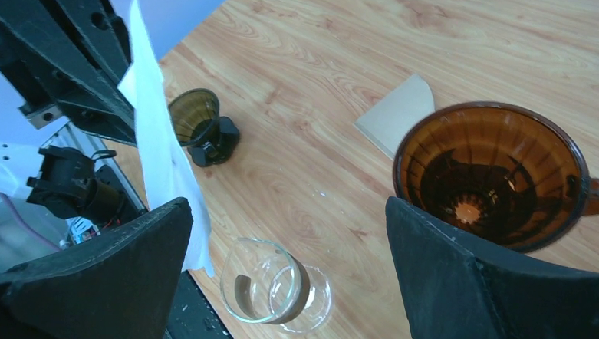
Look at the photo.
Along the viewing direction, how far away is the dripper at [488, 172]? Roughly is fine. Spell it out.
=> Twenty-five centimetres
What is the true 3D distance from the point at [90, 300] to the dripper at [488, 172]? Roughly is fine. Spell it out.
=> Twenty-six centimetres
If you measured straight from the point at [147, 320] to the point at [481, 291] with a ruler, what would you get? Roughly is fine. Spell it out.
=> Ten centimetres
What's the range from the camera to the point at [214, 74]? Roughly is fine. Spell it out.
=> Sixty-five centimetres
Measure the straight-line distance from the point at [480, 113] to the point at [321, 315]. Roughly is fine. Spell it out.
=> Twenty-eight centimetres
